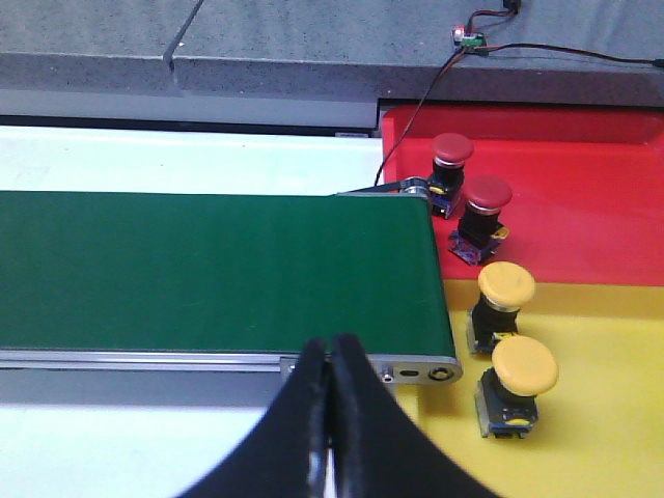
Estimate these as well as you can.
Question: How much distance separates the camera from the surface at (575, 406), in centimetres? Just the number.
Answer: 36.6

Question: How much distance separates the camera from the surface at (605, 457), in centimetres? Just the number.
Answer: 34.0

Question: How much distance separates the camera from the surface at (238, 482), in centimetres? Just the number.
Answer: 6.3

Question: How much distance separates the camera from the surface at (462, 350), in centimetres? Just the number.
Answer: 39.7

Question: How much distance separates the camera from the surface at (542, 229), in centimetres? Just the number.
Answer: 48.8

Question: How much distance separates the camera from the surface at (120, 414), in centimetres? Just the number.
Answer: 36.6

